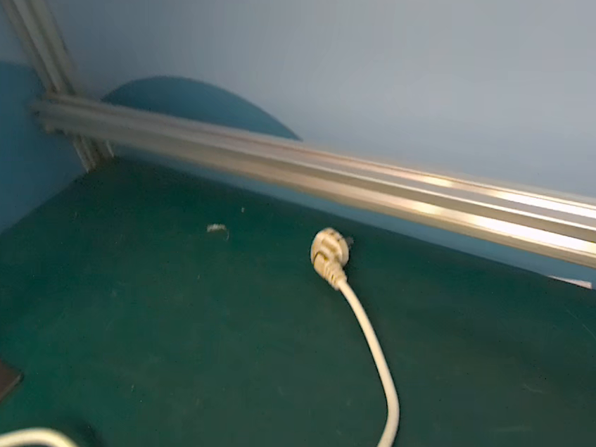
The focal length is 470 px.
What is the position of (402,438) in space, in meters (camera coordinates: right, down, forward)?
(0.068, 0.131, 0.303)

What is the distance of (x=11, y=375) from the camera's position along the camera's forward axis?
40.0cm

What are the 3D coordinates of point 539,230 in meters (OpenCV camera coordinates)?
(0.162, 0.005, 0.321)

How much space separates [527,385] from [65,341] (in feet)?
1.247

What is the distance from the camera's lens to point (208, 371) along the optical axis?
371mm

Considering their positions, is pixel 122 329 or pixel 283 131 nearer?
pixel 122 329

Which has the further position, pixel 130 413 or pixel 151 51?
pixel 151 51

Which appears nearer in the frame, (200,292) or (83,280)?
(200,292)

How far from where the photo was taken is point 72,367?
39.7cm

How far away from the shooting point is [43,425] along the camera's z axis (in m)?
0.358

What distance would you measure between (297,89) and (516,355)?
0.929ft

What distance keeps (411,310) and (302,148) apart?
6.52 inches

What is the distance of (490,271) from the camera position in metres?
0.401

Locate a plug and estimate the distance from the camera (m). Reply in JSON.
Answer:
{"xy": [331, 251], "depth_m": 0.420}

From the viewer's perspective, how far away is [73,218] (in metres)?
0.583

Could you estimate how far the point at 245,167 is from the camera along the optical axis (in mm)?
464

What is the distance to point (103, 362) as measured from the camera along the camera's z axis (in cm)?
39.7

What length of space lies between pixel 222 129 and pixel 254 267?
138mm
